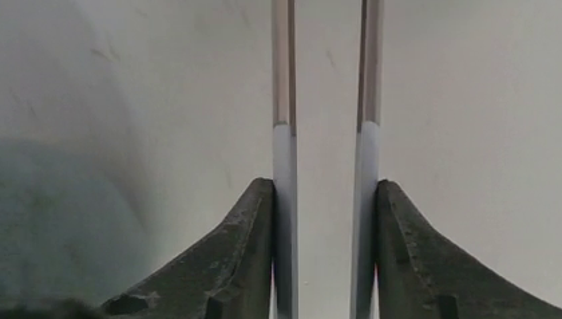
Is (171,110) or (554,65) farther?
(171,110)

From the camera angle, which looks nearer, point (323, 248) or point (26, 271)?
point (26, 271)

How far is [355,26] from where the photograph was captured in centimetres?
19.7

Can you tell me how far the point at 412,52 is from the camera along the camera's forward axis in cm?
19.6

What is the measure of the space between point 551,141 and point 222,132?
0.116 meters

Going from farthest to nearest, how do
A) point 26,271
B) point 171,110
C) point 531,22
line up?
point 171,110
point 531,22
point 26,271

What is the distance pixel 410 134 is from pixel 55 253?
11.7 centimetres

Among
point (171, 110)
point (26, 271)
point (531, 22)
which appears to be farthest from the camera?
point (171, 110)

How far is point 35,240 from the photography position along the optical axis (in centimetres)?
15.4

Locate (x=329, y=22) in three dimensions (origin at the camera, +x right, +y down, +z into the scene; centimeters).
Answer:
(1.7, -4.8, 19.8)

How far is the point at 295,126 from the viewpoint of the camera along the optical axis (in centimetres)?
20.5

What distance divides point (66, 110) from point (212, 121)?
2.12 inches

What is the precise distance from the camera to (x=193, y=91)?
20.9 cm

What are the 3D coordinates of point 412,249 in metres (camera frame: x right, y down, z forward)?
(0.022, 0.015, 0.097)

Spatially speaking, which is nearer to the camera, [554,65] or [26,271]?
[26,271]

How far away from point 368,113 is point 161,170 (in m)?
0.078

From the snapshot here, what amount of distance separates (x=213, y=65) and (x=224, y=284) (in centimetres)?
13.2

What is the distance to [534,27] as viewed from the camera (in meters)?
0.188

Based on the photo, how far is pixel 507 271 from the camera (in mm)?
204

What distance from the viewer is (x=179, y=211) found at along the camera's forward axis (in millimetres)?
217

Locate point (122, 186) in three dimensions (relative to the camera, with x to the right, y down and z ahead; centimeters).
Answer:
(-5.7, 1.0, 21.8)

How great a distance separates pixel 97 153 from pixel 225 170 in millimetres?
48

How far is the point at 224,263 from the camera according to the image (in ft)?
0.306
